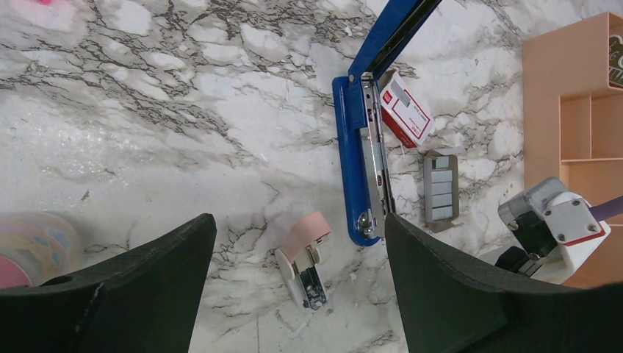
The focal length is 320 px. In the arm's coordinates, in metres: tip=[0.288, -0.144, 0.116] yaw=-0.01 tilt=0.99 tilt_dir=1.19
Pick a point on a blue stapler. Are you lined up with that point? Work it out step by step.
Blue stapler: at (369, 198)
Where the gripper would land if lowered straight down: (236, 208)
Gap right in the picture ≈ 0.114 m
Gap up in the picture ≈ 0.006 m
Picture right, in the arm's axes = (cos(yaw), sin(yaw)) = (cos(-0.01), sin(-0.01)) = (1.000, -0.010)
Picture up, in the arm's axes = (-sin(yaw), cos(yaw)) = (0.010, 1.000)
Move = gap right · picture right + gap up · picture up = 0.114 · (1.000, -0.010) + 0.006 · (0.010, 1.000) = (0.114, 0.005) m
Goal = tip + move = (0.288, -0.144) + (0.114, 0.005) = (0.402, -0.139) m
Distance to move = √(0.114² + 0.005²) = 0.114 m
Lined up (within 0.02 m)? 0.114 ≥ 0.02, so no
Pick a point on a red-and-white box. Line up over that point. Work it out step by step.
Red-and-white box: at (408, 120)
Where the gripper would land if lowered straight down: (236, 208)
Gap right in the picture ≈ 0.157 m
Gap up in the picture ≈ 0.079 m
Picture right, in the arm's axes = (cos(yaw), sin(yaw)) = (cos(-0.01), sin(-0.01)) = (1.000, -0.010)
Picture up, in the arm's axes = (-sin(yaw), cos(yaw)) = (0.010, 1.000)
Move = gap right · picture right + gap up · picture up = 0.157 · (1.000, -0.010) + 0.079 · (0.010, 1.000) = (0.158, 0.077) m
Goal = tip + move = (0.288, -0.144) + (0.158, 0.077) = (0.446, -0.067) m
Distance to move = √(0.158² + 0.077²) = 0.176 m
Lined up already (within 0.02 m)? 0.176 ≥ 0.02, so no
